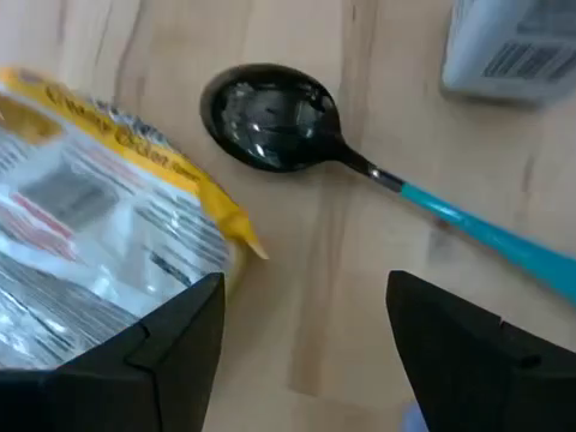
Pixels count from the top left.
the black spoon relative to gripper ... 1.1 cm to the left / 4.4 cm up / 5.7 cm forward.
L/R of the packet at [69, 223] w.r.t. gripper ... Left.
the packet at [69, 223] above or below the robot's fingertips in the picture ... Above.
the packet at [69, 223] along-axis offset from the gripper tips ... 3.0 cm.
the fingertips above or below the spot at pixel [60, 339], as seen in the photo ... Above.
